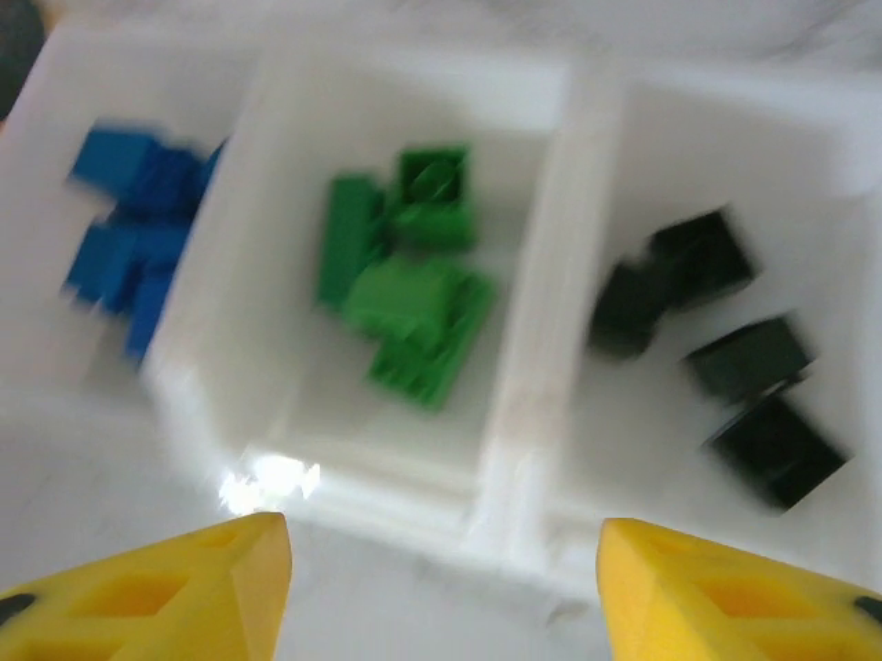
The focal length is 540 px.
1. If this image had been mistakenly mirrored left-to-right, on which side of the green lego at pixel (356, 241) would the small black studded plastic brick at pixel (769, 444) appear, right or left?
Left.
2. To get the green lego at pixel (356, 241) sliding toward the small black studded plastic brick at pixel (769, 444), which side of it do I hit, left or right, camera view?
Left.
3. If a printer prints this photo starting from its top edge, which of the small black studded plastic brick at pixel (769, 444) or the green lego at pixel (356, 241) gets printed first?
The green lego.
